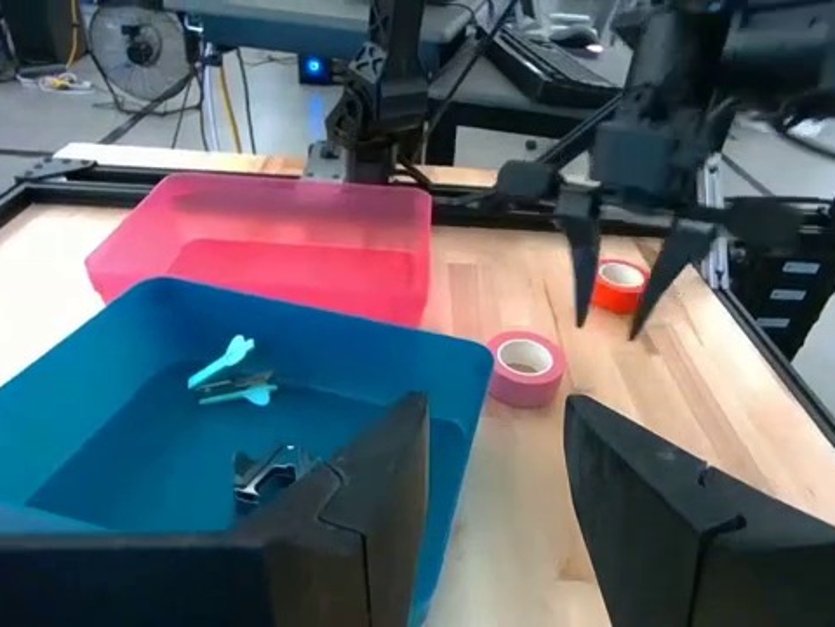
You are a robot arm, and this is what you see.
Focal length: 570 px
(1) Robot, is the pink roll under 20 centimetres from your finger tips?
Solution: no
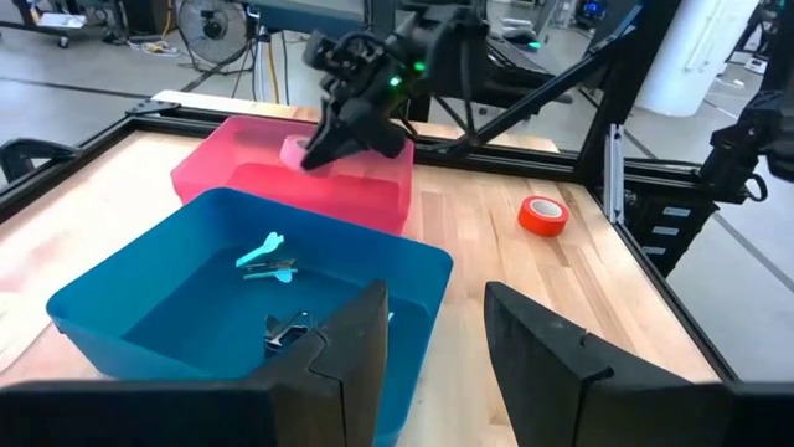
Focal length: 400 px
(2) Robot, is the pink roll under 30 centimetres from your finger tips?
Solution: no
